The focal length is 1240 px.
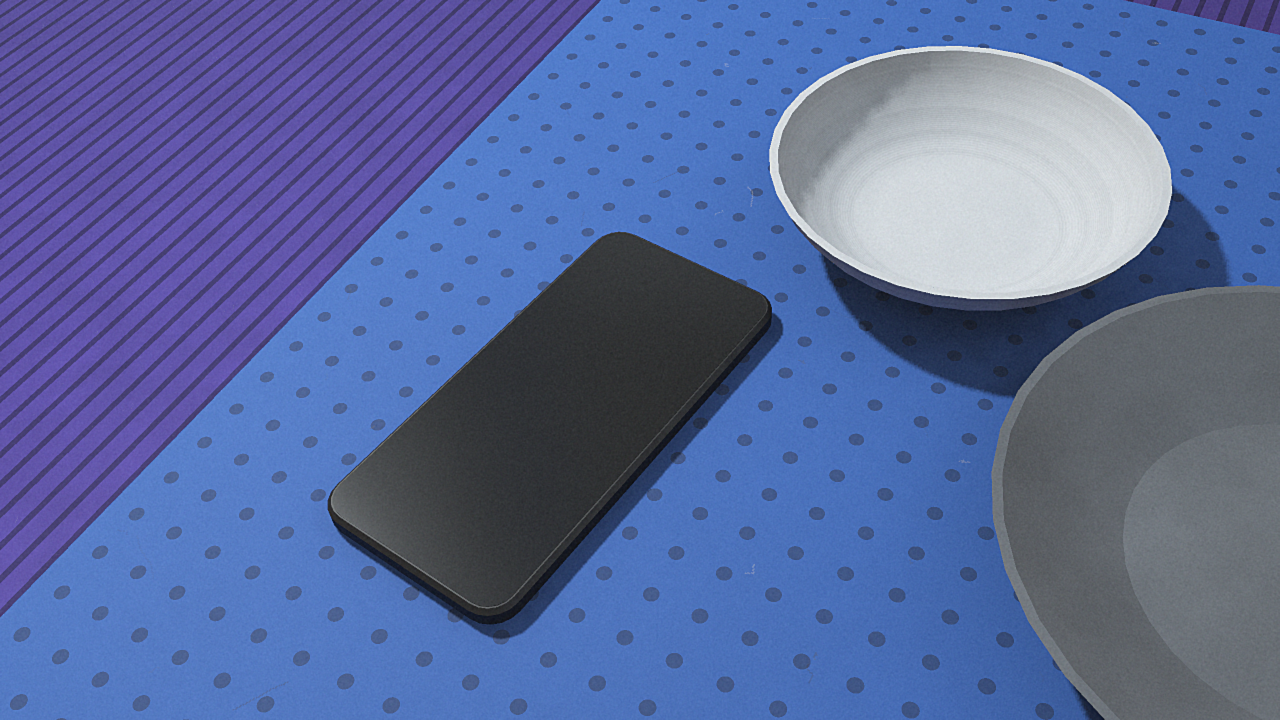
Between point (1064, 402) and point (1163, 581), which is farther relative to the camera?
point (1064, 402)

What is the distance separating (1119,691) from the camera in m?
0.316

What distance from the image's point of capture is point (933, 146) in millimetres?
485

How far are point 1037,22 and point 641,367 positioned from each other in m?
0.266

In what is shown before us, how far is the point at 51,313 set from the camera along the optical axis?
4.394ft

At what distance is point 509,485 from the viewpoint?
384 mm

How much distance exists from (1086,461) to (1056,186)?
0.133 meters

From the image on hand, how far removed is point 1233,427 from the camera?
38.9cm

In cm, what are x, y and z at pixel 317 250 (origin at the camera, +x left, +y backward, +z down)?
(35.9, -138.4, -12.2)

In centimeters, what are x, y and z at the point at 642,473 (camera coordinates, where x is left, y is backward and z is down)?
(-0.1, -39.4, 3.6)

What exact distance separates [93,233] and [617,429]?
121.0 centimetres

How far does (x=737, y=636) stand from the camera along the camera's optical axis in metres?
0.354

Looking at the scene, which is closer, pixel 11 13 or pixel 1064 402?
pixel 1064 402

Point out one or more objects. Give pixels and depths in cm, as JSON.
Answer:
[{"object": "bowl", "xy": [969, 176], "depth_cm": 47.5}]

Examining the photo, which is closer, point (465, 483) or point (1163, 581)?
point (1163, 581)

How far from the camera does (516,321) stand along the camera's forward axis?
1.411 ft

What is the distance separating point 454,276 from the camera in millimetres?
459

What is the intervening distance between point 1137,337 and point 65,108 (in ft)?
4.992
